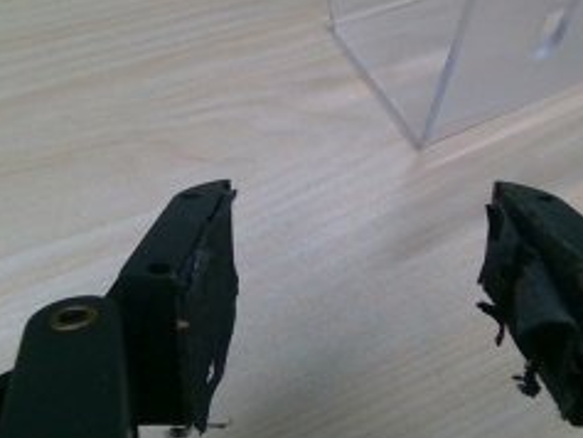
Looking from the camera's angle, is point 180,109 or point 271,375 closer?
point 271,375

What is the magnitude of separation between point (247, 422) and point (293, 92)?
11.1cm

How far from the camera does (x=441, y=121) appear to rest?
170mm

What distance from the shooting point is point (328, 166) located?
0.174 m

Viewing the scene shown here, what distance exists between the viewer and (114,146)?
0.584 feet

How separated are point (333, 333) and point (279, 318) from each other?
0.015 metres

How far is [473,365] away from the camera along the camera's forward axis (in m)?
0.142

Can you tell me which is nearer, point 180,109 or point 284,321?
point 284,321

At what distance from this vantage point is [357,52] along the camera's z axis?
0.200m

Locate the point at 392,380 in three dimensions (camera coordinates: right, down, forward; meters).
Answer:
(0.027, 0.042, 0.141)

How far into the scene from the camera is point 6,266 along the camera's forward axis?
0.157 m

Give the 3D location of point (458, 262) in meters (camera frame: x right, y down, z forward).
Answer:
(0.050, 0.013, 0.157)

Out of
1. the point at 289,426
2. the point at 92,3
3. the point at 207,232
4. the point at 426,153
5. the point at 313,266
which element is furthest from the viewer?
the point at 92,3

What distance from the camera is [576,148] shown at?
0.585 feet

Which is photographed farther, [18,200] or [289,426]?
[18,200]

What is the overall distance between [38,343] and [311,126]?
0.132m

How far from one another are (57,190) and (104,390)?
5.01 inches

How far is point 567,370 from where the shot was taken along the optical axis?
0.075m

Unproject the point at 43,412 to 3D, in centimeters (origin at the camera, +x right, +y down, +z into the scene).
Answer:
(-2.4, 1.9, 5.5)

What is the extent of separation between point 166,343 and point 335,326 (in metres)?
0.081

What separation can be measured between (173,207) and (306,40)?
133mm

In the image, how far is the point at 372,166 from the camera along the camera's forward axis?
0.572 ft

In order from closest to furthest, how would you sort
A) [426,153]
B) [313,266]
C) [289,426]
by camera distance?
1. [289,426]
2. [313,266]
3. [426,153]
